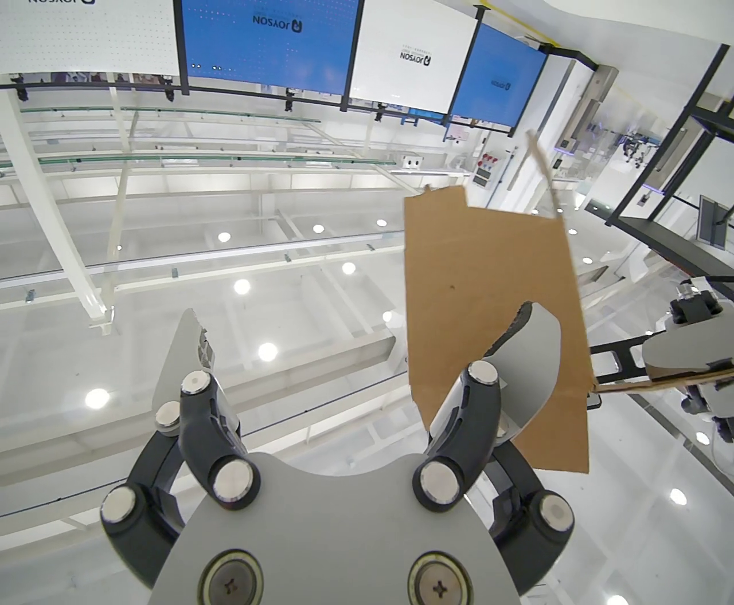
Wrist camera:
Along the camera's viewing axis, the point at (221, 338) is 3.68 m out.
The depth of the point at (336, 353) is 3.44 m.
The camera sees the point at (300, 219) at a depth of 4.89 m.
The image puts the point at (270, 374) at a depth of 3.23 m.
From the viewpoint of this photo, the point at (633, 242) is 4.03 m away.
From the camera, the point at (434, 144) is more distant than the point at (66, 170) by 1.09 m.
